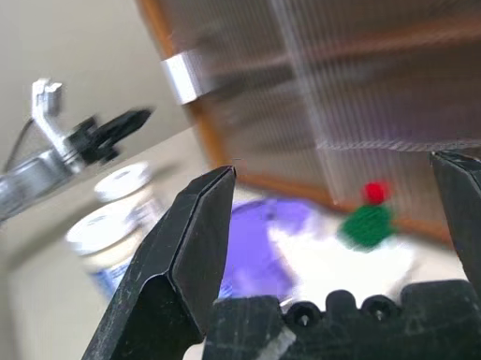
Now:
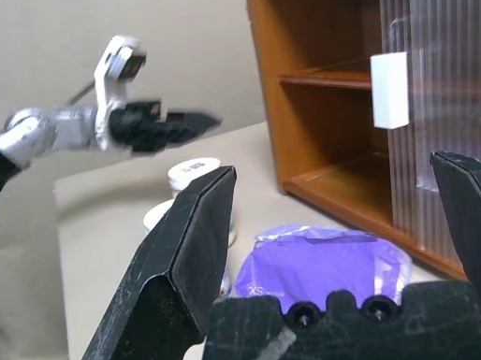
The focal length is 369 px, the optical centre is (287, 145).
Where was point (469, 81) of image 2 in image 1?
[328, 45]
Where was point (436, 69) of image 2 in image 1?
[302, 39]
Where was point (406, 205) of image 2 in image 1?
[313, 166]
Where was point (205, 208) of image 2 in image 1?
on the gripper
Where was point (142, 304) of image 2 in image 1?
on the gripper
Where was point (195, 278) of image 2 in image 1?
on the gripper
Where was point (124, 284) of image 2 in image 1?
on the gripper
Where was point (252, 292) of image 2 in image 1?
hidden
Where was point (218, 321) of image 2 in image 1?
on the gripper
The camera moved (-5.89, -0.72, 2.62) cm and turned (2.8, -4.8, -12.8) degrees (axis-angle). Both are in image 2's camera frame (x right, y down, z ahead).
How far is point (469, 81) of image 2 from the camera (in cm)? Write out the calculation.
In image 1: (328, 45)
Lens distortion: small
Without the rotation = (328, 45) rotated by (-2.8, 4.8, 12.8) degrees = (378, 78)
Shift in x = 378 - 469 = -91 px
Pixels from centre = 378 - 287 = 91 px
Depth = (focal length · move right - pixels from centre · move ahead) / shift = (369 · (-5.89) - 91 · 2.62) / (-91) = (-2173.41 - 238.42) / (-91) = -2411.83 / (-91) = 26.5 cm
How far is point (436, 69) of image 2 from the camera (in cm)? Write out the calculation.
In image 1: (302, 39)
Lens distortion: small
Without the rotation = (302, 39) rotated by (-2.8, 4.8, 12.8) degrees = (354, 67)
Shift in x = 354 - 436 = -82 px
Pixels from centre = 354 - 287 = 67 px
Depth = (focal length · move right - pixels from centre · move ahead) / shift = (369 · (-5.89) - 67 · 2.62) / (-82) = (-2173.41 - 175.54) / (-82) = -2348.95 / (-82) = 28.6 cm
